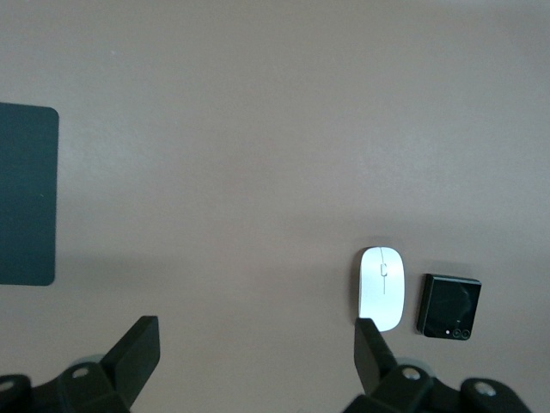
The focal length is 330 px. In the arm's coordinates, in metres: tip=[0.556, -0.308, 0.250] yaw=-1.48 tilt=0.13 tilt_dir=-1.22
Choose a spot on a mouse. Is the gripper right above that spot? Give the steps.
Mouse: pixel (381, 288)
Where the gripper would land: (244, 249)
Error right in the picture: about 0.168 m
Error up in the picture: about -0.051 m
Picture right, in the arm's axes = (cos(yaw), sin(yaw)) = (cos(-1.48), sin(-1.48)) = (0.091, -0.996)
Picture up, in the arm's axes = (-sin(yaw), cos(yaw)) = (0.996, 0.091)
Move = error right * picture right + error up * picture up = 0.168 * (0.091, -0.996) + (-0.051) * (0.996, 0.091) = (-0.036, -0.172) m
Goal = tip + move = (0.556, -0.308) + (-0.036, -0.172) = (0.520, -0.480) m
Distance to move = sqrt((-0.036)^2 + (-0.172)^2) = 0.176 m
Lined up (within 0.02 m)? 0.176 >= 0.02, so no
